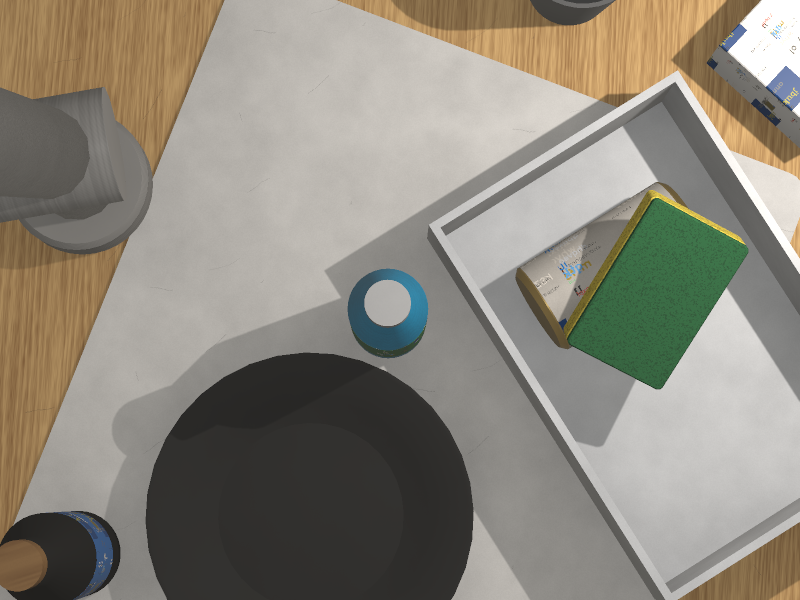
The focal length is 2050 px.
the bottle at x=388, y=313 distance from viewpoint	1.3 m.
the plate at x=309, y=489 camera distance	1.4 m.
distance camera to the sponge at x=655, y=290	1.4 m.
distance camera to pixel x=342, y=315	1.5 m.
